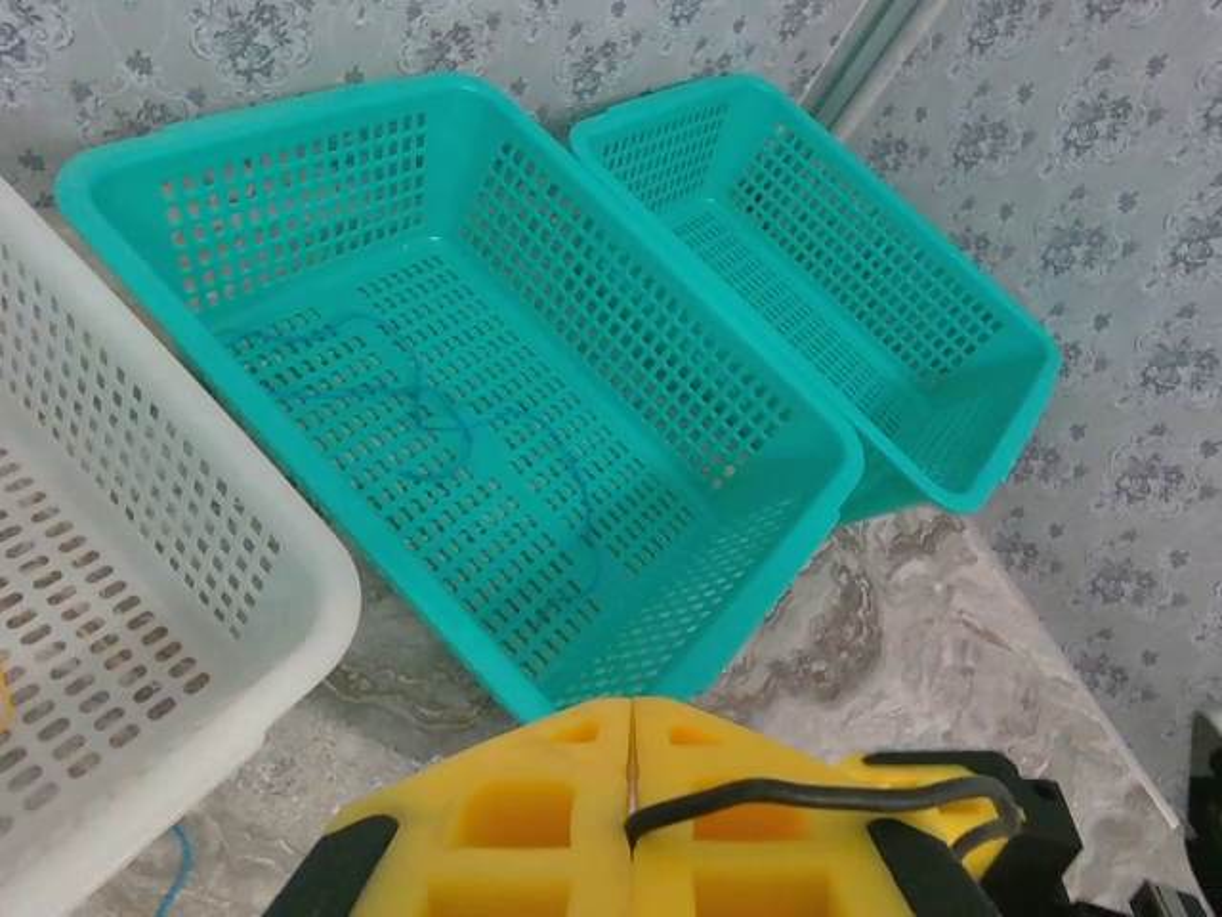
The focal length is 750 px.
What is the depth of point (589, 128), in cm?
48.8
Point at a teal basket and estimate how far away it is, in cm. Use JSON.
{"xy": [493, 373], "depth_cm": 48.3}
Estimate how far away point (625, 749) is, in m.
0.076
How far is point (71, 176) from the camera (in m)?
0.316
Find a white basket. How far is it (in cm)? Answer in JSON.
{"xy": [180, 597], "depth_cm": 33.4}
